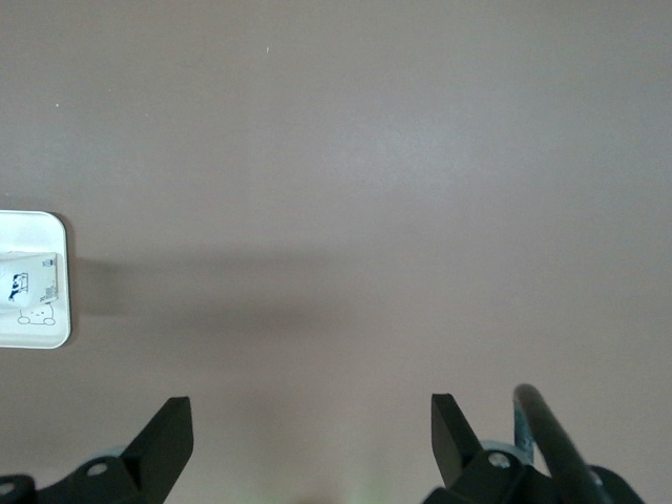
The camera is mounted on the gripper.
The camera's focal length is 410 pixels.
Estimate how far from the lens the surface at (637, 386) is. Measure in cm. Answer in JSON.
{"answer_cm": 65.7}
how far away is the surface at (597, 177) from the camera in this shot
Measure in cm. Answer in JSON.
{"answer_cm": 61.0}
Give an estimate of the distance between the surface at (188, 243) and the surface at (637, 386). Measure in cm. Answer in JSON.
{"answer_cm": 76.0}
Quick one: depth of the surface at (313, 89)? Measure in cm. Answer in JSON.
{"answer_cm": 59.9}
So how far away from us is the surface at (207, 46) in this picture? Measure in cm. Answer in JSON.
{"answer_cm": 59.2}
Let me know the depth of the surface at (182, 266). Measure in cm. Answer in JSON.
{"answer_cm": 63.8}
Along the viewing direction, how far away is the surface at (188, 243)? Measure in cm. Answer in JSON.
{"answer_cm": 63.3}
